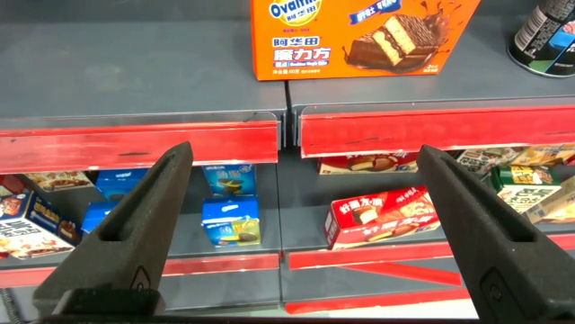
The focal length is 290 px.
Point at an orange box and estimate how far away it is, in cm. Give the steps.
Position in the image: (322, 39)
Endpoints: (252, 40), (457, 40)
Span in the image = 457 - 252 = 205 px
Real span ≈ 17.7 cm
Depth = focal length × real span / span in the image = 290 × 17.7 / 205 = 25.0 cm
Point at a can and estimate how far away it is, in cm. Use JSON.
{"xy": [542, 46], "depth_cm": 26.8}
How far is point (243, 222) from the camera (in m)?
0.514
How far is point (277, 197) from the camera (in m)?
0.663
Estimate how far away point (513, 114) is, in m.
0.265
